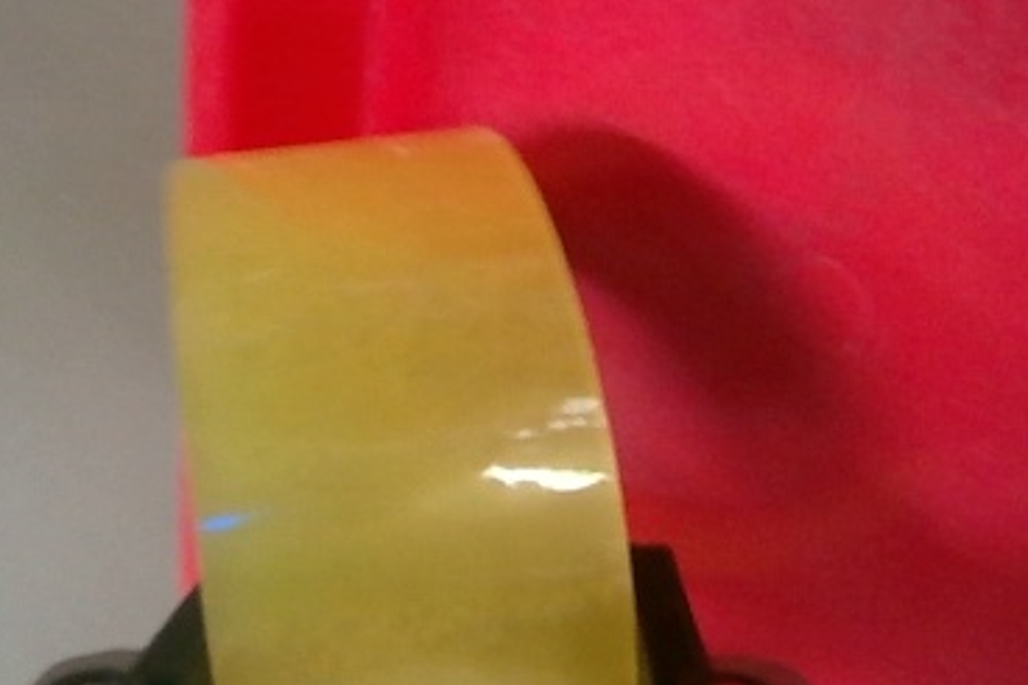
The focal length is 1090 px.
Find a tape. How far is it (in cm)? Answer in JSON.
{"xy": [417, 574], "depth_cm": 11.3}
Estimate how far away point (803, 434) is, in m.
0.178
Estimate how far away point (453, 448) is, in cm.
11.7
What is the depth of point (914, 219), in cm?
15.6
